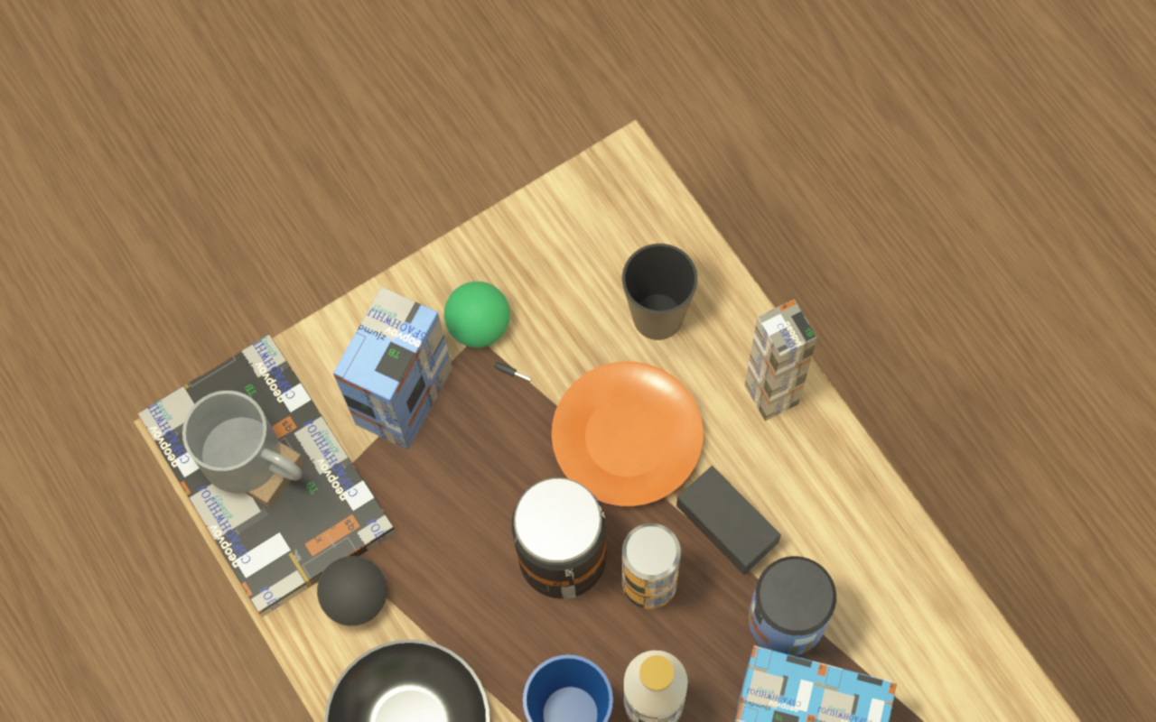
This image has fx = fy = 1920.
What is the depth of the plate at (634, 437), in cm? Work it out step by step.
Real size ~ 14.8 cm
Edges: (568, 389), (688, 476)
Size in pixels = sqrt((688 - 568)**2 + (476 - 389)**2) = 148 px
Depth = focal length * real size / size in pixels = 1920 * 14.8 / 148 = 192.0 cm
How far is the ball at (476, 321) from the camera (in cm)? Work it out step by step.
Real size ~ 6.5 cm
Edges: (476, 281), (476, 347)
Size in pixels = 347 - 281 = 66 px
Depth = focal length * real size / size in pixels = 1920 * 6.5 / 66 = 189.1 cm
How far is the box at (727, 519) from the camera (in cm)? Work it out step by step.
Real size ~ 9.8 cm
Edges: (692, 483), (763, 556)
Size in pixels = sqrt((763 - 692)**2 + (556 - 483)**2) = 102 px
Depth = focal length * real size / size in pixels = 1920 * 9.8 / 102 = 184.5 cm
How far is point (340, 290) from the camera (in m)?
2.662
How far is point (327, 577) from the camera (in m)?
1.809
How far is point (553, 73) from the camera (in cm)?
276.5
